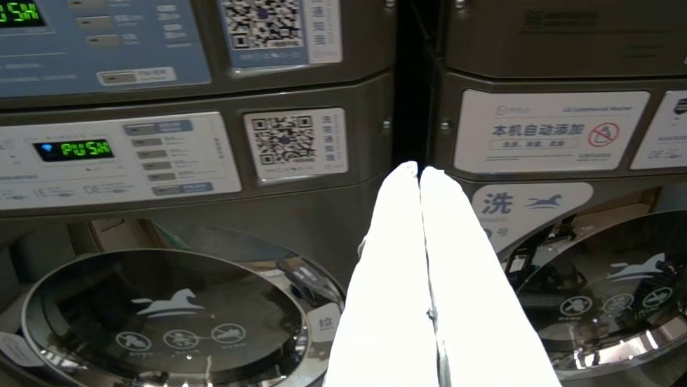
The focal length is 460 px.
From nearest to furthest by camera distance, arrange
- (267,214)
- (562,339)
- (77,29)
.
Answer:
1. (77,29)
2. (267,214)
3. (562,339)

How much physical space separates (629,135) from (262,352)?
676mm

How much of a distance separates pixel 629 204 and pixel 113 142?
2.084 ft

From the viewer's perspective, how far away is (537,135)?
50.6 cm

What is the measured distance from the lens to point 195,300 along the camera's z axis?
0.719 metres

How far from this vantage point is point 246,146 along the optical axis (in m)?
0.505

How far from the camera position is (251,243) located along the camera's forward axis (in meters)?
0.621

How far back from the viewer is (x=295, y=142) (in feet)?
1.669

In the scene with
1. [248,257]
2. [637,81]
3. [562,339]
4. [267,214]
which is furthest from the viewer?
[562,339]

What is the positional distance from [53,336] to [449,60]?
73.3 centimetres

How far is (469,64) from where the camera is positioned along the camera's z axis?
1.518 feet

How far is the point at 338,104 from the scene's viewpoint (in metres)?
0.482

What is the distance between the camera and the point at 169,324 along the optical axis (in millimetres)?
753

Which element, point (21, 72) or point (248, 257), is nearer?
point (21, 72)

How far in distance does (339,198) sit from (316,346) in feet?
1.146

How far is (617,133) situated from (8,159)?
2.141 ft

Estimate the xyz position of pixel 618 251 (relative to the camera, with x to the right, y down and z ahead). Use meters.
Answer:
(0.429, 0.090, 0.683)

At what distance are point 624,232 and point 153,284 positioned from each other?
27.54 inches

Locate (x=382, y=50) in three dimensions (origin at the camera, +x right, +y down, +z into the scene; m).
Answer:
(0.039, -0.141, 0.461)

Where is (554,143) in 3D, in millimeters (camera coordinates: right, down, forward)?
(242, -58, 513)

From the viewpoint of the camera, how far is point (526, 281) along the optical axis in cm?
70.9

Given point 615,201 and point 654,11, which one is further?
point 615,201

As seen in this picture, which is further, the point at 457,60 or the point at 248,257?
the point at 248,257
